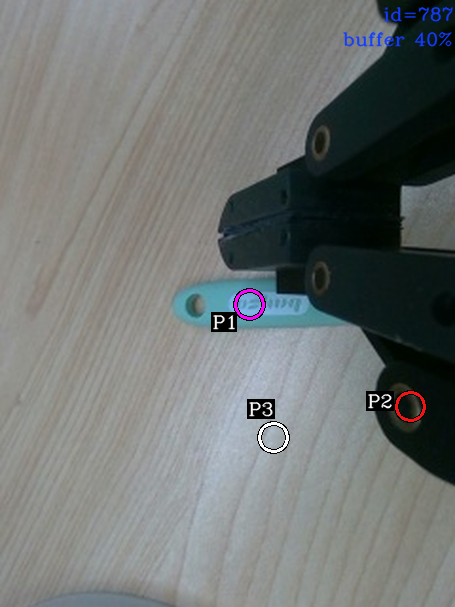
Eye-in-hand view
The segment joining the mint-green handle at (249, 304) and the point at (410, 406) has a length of 75 mm.
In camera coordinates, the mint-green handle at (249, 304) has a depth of 128 mm.
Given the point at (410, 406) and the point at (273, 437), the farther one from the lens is the point at (273, 437).
